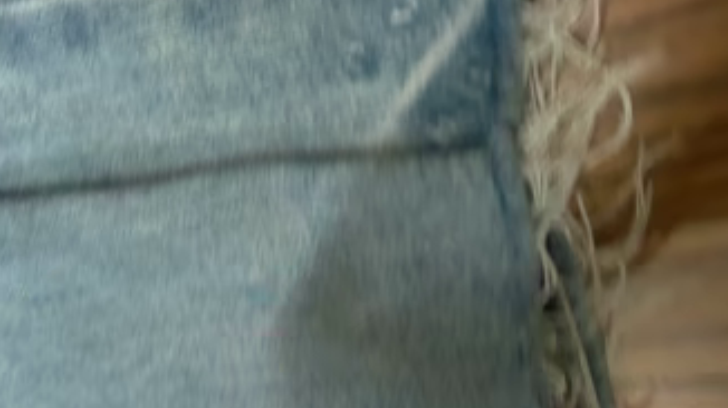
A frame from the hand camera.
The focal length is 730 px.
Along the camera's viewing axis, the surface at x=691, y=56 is 4.2 in out.
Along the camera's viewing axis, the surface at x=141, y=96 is 5.3 in out.
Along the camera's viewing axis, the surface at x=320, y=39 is 4.8 in out.
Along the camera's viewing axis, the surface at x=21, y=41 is 5.5 in out.
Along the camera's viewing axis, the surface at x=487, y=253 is 5.0 in out.
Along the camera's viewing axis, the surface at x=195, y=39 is 5.0 in out.
